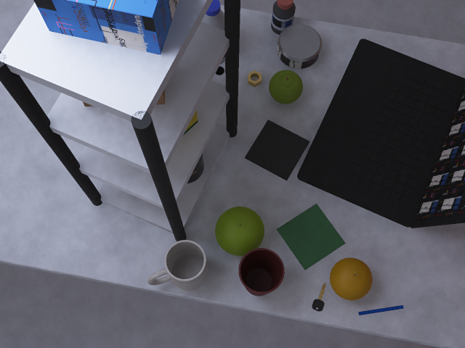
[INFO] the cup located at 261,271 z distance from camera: 39.9 inches
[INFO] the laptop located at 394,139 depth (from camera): 42.9 inches
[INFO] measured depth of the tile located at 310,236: 40.9 inches
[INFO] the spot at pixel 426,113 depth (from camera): 43.7 inches
